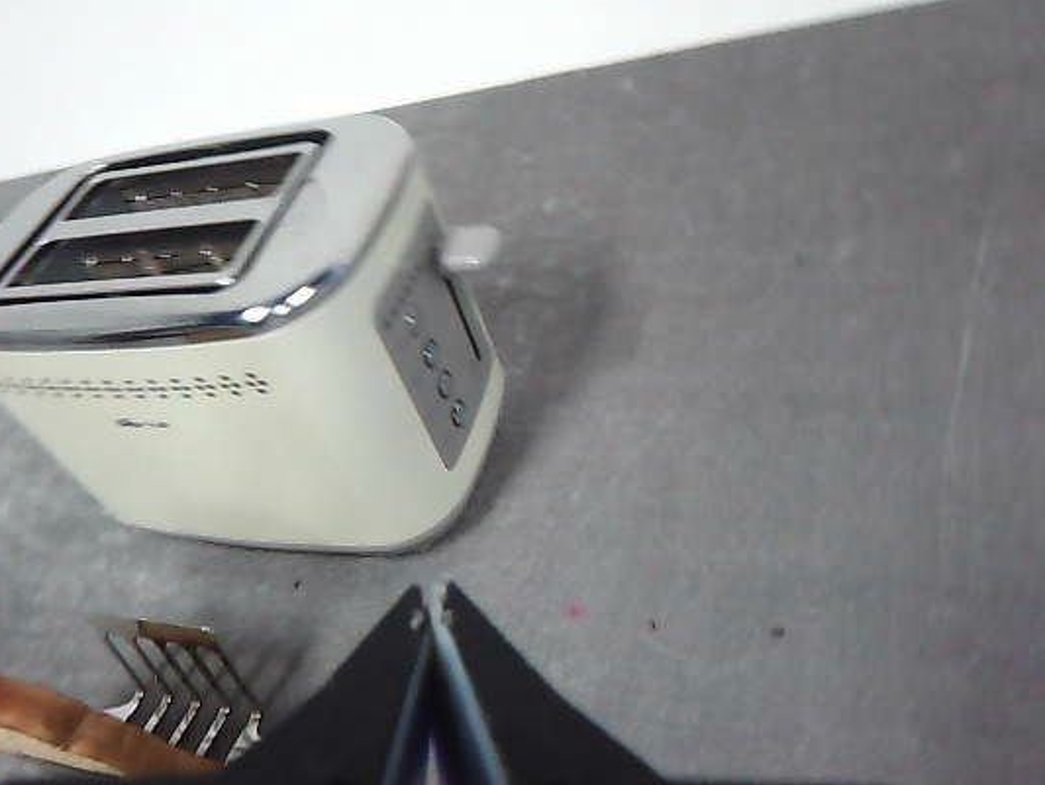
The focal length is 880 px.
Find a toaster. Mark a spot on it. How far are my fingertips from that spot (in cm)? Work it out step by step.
Where the fingertips would meet: pixel (440, 649), depth: about 12.3 cm
Toaster: pixel (232, 352), depth: about 36.0 cm
Forward = object depth - fingertip depth = 36.0 - 12.3 = 23.7 cm
Right of the fingertips: about -8.3 cm
Down from the fingertips: about -6.4 cm
Total distance = sqrt(forward^2 + right^2 + down^2) = sqrt(23.7^2 + (-8.3)^2 + (-6.4)^2) = 25.9 cm
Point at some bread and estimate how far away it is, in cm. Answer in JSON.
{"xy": [4, 715], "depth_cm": 32.1}
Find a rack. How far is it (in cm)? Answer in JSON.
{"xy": [181, 689], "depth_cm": 46.4}
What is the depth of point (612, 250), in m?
0.590
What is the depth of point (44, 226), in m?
0.462
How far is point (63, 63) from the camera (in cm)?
90.7
